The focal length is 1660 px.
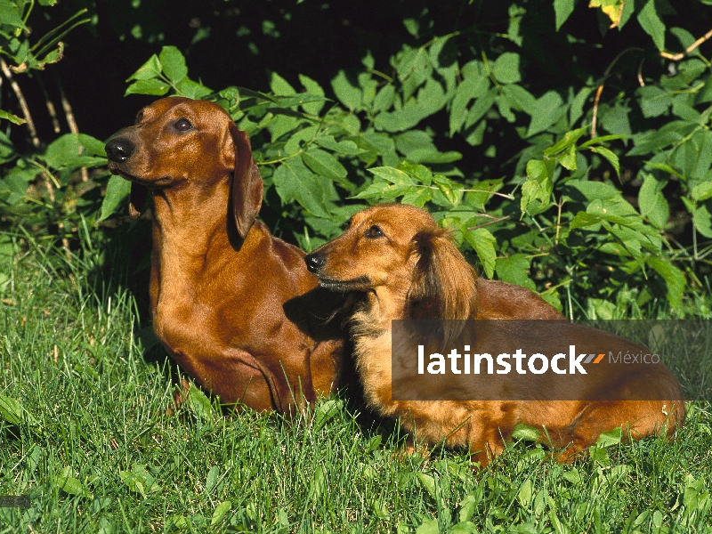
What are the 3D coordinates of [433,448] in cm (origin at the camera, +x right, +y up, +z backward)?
(27, -62, -568)

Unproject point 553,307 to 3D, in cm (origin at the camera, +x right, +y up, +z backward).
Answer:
(79, -16, -660)

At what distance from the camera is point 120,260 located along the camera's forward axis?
822 cm

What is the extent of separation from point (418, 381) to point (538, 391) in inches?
17.9

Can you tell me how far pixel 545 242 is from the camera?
24.8 ft

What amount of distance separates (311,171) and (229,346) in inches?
46.8

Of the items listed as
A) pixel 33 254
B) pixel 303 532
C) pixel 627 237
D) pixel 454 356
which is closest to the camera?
pixel 303 532

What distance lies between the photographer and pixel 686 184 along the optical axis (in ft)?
25.4

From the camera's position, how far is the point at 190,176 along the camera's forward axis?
5866mm

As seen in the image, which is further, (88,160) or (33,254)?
(33,254)

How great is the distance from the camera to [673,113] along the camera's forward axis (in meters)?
7.57

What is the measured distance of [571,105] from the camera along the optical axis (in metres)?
7.99

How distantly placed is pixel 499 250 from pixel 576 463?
199cm

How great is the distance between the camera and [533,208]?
6599 mm

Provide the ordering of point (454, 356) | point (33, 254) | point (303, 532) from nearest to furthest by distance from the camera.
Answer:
point (303, 532) → point (454, 356) → point (33, 254)

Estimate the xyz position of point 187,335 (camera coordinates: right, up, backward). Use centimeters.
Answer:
(-61, -25, -596)

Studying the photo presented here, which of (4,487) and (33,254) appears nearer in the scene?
(4,487)

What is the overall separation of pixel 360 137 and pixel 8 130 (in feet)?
6.61

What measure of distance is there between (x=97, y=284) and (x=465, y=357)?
10.4 ft

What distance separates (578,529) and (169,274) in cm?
207

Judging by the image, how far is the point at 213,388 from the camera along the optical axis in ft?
20.6

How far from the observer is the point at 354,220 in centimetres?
597

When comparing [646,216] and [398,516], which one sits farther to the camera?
[646,216]
